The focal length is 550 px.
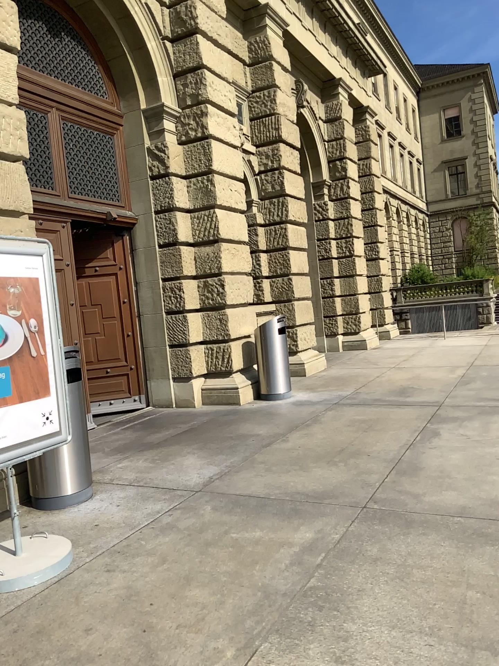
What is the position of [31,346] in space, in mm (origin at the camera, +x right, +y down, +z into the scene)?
(-1404, 131, 3584)

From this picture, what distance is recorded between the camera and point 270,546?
337cm

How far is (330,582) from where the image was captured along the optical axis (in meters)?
2.91

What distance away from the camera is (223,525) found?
12.2 ft

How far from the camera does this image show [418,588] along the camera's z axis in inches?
110

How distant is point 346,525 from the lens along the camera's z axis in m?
3.58

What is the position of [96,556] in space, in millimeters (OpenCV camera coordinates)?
(-944, 1431, 3436)

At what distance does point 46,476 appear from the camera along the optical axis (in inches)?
171

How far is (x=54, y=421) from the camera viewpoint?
12.2ft

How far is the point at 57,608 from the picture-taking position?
113 inches

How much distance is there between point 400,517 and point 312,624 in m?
1.29

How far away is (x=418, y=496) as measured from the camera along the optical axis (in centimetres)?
388

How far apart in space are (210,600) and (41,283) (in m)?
2.17

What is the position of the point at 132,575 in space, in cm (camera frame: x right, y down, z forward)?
(-66, 142, 317)
